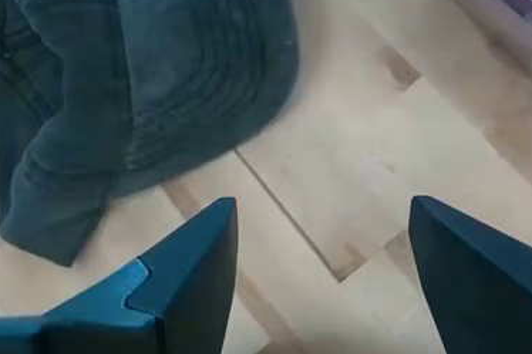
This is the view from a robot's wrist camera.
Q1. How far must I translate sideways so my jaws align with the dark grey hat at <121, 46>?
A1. Best guess: 0.081 metres left.

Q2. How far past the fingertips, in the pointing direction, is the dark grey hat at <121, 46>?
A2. About 0.100 metres along the axis.

